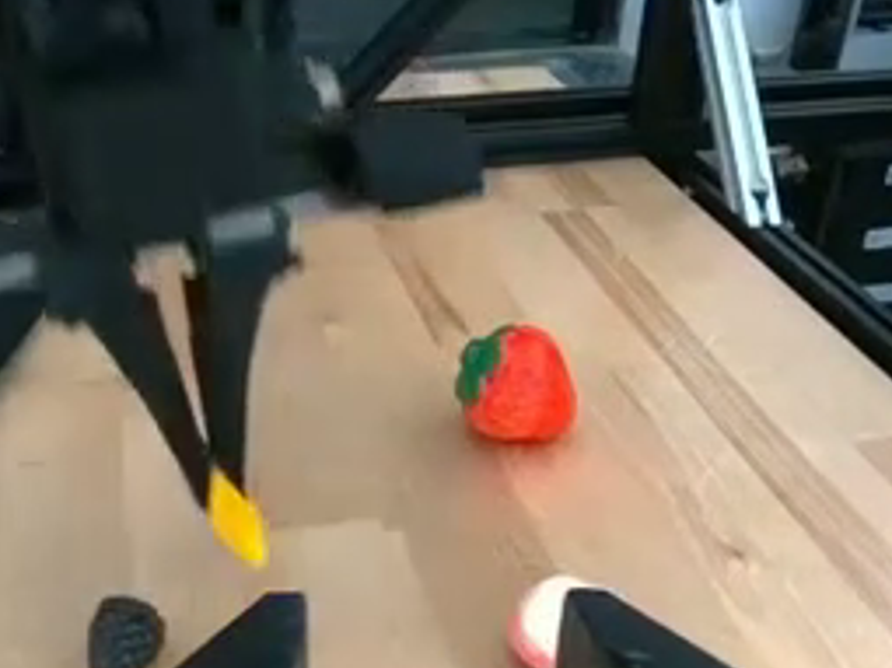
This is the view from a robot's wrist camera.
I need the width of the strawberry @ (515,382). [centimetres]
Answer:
4.1 cm
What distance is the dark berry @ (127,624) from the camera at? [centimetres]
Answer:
33.9 cm
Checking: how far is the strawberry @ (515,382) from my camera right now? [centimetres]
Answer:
42.4 cm
